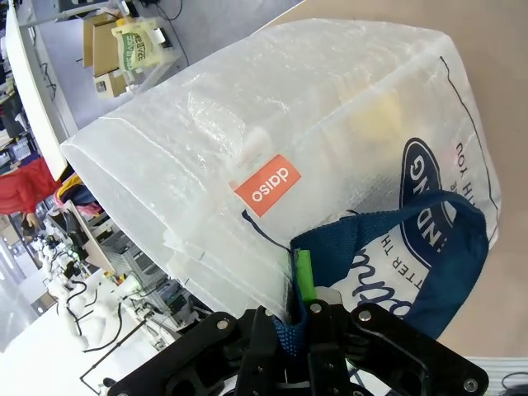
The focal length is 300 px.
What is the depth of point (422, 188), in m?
0.165
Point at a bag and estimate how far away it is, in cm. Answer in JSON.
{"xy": [316, 120], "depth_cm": 12.8}
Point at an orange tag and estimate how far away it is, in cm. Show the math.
Pixel: (277, 176)
Edge pixels: (256, 171), (281, 196)
Apparent size = √((281 - 256)² + (196 - 171)²) = 35 px
Real size ≈ 1.4 cm
Depth = focal length × real size / apparent size = 300 × 1.4 / 35 = 12.0 cm
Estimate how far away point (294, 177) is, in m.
0.120
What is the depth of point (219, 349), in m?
0.089
